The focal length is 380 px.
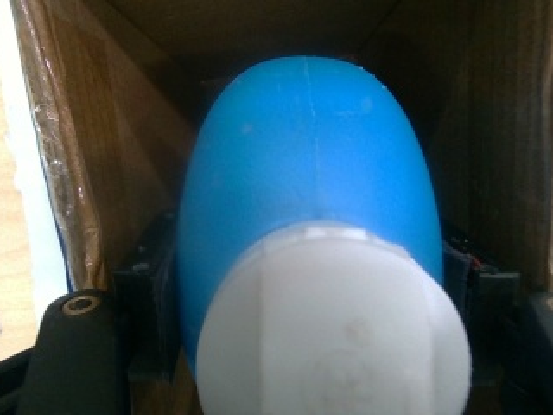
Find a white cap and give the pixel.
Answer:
(334, 329)

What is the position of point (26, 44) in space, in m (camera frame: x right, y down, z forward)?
(-0.041, -0.027, 0.059)

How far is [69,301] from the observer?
0.064 metres

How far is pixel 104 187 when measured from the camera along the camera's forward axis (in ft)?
0.241

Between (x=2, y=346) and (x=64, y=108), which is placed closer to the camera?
(x=64, y=108)

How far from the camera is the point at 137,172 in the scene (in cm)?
9.1

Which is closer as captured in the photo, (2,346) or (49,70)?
(49,70)

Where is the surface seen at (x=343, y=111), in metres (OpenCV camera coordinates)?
(0.011, -0.016, 0.064)

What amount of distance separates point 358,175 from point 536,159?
31 mm

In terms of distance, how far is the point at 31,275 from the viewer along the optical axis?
26.1 centimetres

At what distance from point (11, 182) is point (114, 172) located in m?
0.231

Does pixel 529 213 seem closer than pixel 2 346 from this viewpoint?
Yes

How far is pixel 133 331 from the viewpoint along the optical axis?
6.7 centimetres

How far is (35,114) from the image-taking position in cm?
6.1

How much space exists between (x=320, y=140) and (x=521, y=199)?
1.55 inches

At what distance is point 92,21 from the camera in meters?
0.077

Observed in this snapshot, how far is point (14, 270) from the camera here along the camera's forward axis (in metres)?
0.262

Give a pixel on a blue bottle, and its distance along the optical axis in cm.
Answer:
[308,163], 6.0 cm

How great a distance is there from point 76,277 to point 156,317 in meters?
0.017

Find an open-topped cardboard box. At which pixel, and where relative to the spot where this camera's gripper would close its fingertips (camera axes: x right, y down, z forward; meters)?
[92,156], offset (-0.040, -0.017, -0.044)
